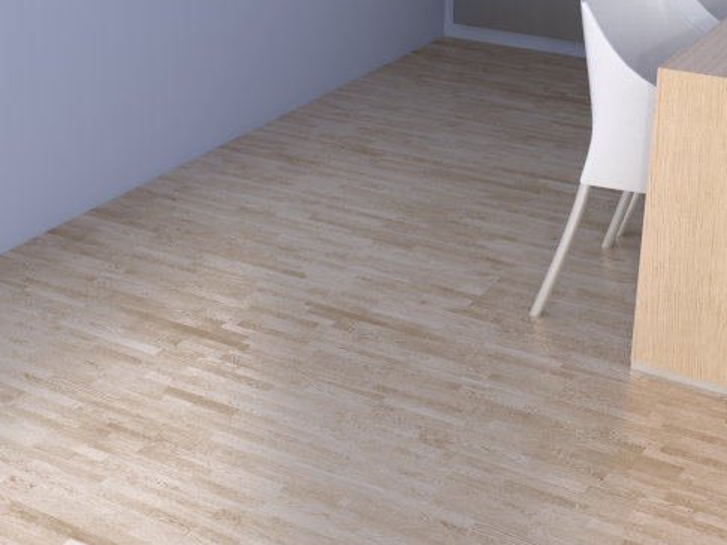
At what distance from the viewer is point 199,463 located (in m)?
2.72

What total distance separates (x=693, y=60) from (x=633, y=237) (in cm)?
100

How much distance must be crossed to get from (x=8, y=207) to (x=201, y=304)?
673 millimetres

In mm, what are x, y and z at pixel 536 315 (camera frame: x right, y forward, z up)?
(429, 3315, -105)

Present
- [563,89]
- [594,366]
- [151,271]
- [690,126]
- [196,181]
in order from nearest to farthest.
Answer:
[690,126] < [594,366] < [151,271] < [196,181] < [563,89]

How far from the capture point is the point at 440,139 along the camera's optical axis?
449cm

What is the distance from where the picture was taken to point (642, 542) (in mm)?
2492

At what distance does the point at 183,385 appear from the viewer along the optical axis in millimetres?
3001

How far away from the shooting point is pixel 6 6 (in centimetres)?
345

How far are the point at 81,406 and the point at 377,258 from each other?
1.02 m

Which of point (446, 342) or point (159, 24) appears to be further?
point (159, 24)

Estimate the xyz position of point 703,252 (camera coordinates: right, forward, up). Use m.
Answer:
(0.73, 2.88, 0.04)

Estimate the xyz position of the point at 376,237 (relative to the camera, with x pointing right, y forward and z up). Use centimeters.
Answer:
(4, 375, 10)

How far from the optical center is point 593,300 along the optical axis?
3.40 meters

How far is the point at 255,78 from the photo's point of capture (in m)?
4.52

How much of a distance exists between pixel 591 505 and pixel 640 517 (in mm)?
96

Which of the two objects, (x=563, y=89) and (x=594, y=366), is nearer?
(x=594, y=366)

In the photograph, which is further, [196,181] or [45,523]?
[196,181]

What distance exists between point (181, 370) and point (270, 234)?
793mm

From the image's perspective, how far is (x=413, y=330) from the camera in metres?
3.25

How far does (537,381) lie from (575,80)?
92.1 inches

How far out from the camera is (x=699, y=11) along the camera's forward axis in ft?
11.3

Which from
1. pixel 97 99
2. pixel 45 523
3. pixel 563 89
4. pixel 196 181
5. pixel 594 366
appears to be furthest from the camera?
pixel 563 89
